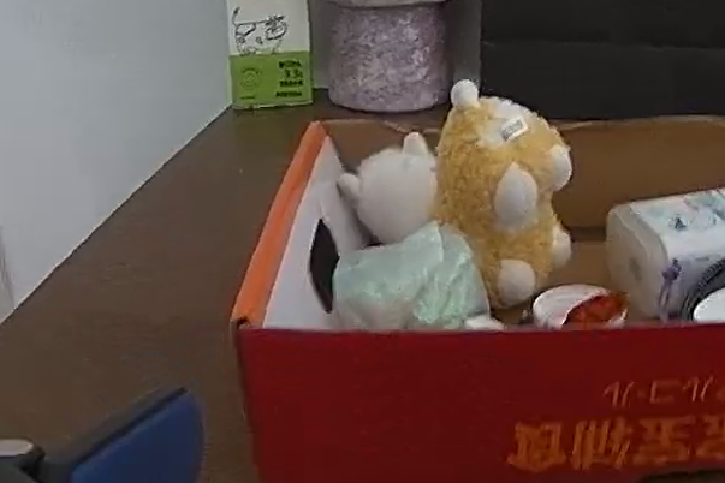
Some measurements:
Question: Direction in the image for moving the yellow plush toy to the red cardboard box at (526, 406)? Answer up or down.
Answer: down

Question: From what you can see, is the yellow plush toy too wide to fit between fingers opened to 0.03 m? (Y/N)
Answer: Y

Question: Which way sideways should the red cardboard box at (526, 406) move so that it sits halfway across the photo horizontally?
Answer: left

